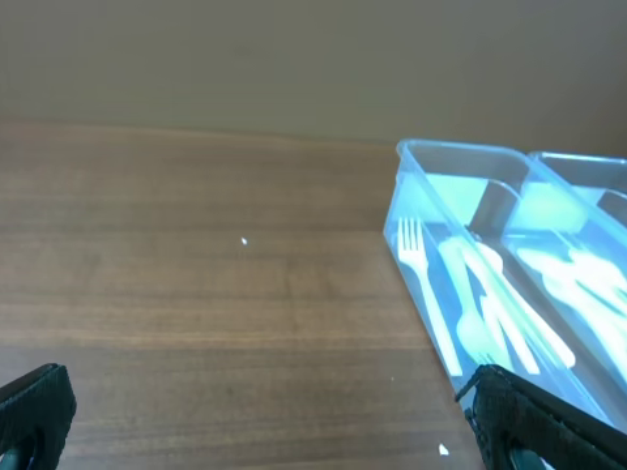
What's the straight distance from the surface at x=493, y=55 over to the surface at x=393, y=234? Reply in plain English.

The surface at x=493, y=55 and the surface at x=393, y=234 are 34.3 cm apart.

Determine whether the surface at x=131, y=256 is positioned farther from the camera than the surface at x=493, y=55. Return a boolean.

False

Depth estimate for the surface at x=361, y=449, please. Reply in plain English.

From the lens, the surface at x=361, y=449 is about 26.2 cm away.

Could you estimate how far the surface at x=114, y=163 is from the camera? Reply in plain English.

The estimated depth of the surface at x=114, y=163 from the camera is 48.3 cm.

